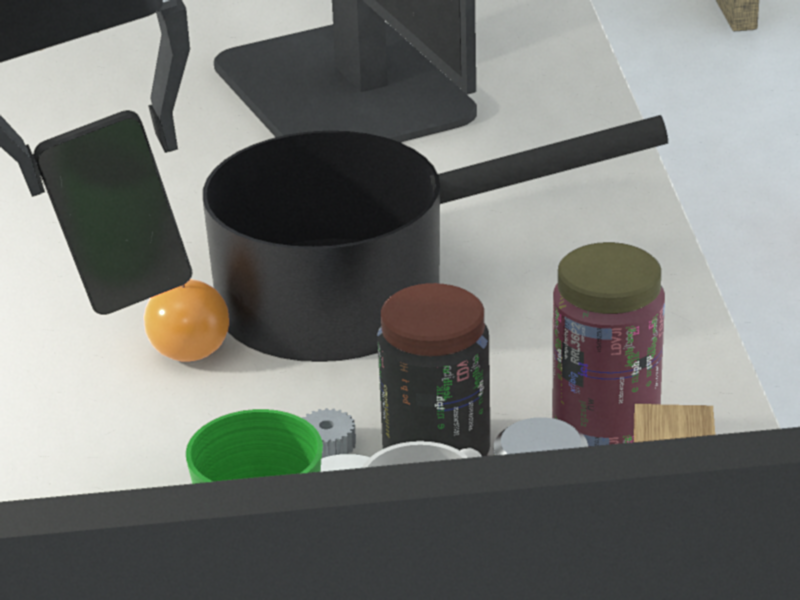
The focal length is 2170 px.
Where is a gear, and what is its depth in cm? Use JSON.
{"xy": [334, 431], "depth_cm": 143.6}
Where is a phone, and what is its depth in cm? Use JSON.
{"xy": [114, 211], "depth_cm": 134.0}
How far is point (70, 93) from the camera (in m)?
1.897
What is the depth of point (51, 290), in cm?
162.6
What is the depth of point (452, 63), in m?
1.637
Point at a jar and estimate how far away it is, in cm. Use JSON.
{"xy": [606, 339], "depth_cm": 133.1}
